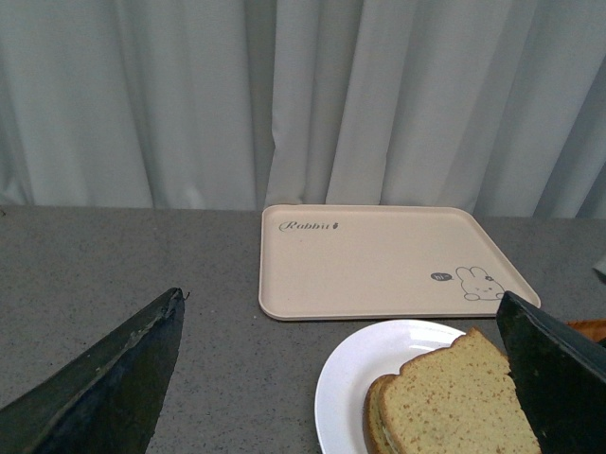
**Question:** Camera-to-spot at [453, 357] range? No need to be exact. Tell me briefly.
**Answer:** Maybe 34 centimeters.

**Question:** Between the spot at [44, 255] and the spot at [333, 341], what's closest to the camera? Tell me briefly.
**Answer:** Going with the spot at [333, 341].

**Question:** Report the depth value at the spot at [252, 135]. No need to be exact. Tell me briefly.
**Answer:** Somewhere near 61 centimeters.

